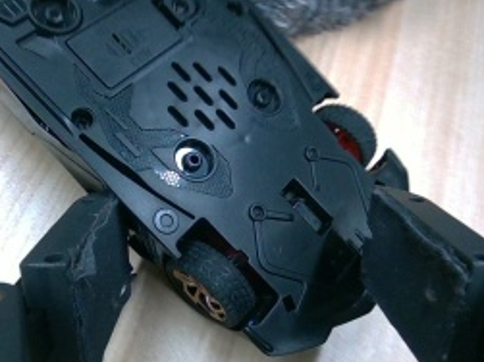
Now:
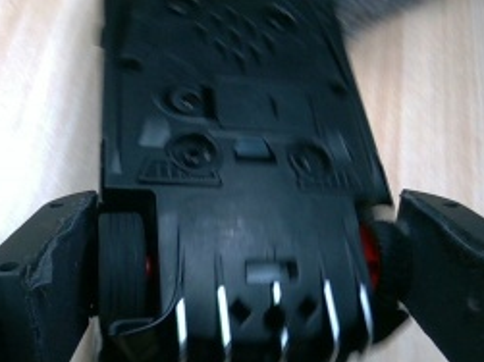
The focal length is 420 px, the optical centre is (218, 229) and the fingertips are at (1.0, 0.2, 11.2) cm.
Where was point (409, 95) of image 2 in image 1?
[396, 86]
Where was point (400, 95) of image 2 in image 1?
[386, 84]
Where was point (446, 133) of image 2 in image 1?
[427, 126]
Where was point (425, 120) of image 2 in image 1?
[408, 111]
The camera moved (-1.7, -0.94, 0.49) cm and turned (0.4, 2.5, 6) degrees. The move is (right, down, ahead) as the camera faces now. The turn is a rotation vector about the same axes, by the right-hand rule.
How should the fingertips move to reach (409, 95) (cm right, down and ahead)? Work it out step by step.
In image 1: (396, 86)
Lens distortion: small
With the camera's turn undone = (396, 86) rotated by (-0.4, -2.5, -6) degrees = (359, 75)
Parallax in x = 359 - 409 = -50 px
Pixels from centre = 359 - 218 = 141 px
Depth = (focal length * move right - pixels from centre * move ahead) / parallax = (420 * (-1.7) - 141 * 0.49) / (-50) = (-714 - 69.09) / (-50) = -783.09 / (-50) = 15.7 cm
Right of the camera = (x - centre x) * depth / focal length = (409 - 218) * 15.7 / 420 = 7.1 cm
Down from the camera = (y - centre y) * depth / focal length = (95 - 229) * 15.7 / 420 = -5.0 cm
Offset = (right, down, depth) - fingertips = (7.1, -5.0, 15.7) - (1.0, 0.2, 11.2) = (6.1, -5.2, 4.5) cm
Between the fingers? no
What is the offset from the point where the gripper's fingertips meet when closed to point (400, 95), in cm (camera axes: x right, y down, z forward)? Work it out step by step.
In image 1: (386, 84)
Lens distortion: small
With the camera's turn undone = (386, 84) rotated by (-0.4, -2.5, -6) degrees = (349, 74)
Parallax in x = 349 - 400 = -51 px
Pixels from centre = 349 - 218 = 131 px
Depth = (focal length * move right - pixels from centre * move ahead) / parallax = (420 * (-1.7) - 131 * 0.49) / (-51) = (-714 - 64.19) / (-51) = -778.19 / (-51) = 15.3 cm
Right of the camera = (x - centre x) * depth / focal length = (400 - 218) * 15.3 / 420 = 6.6 cm
Down from the camera = (y - centre y) * depth / focal length = (95 - 229) * 15.3 / 420 = -4.9 cm
Offset = (right, down, depth) - fingertips = (6.6, -4.9, 15.3) - (1.0, 0.2, 11.2) = (5.6, -5.1, 4.1) cm
Between the fingers? no
